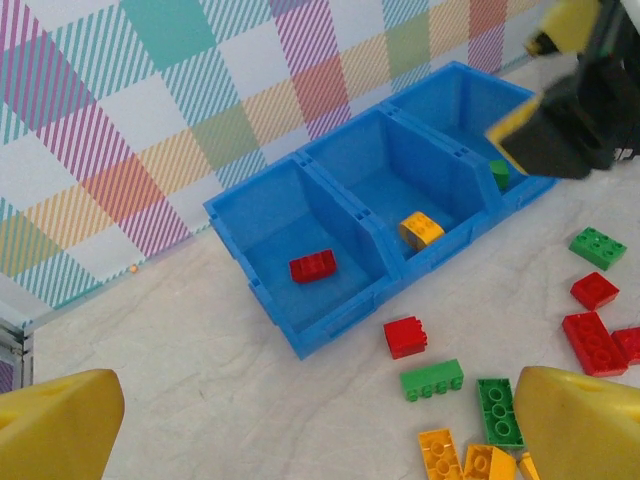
Operator: Which of right or left would make the claim 'the yellow brick near (418,230) isn't on the gripper's ___' the truth, judging by the camera view?
A) left B) right
Robot: A
Operator: To look directly at the yellow brick near (418,230), should a person sharing the camera's viewpoint turn right or left?
A) left B) right
Robot: B
Operator: Suppose the long green brick near (445,375) moved straight down the image without any sideways drift. Would it end up in the right half of the frame?
A) no B) yes
Robot: B
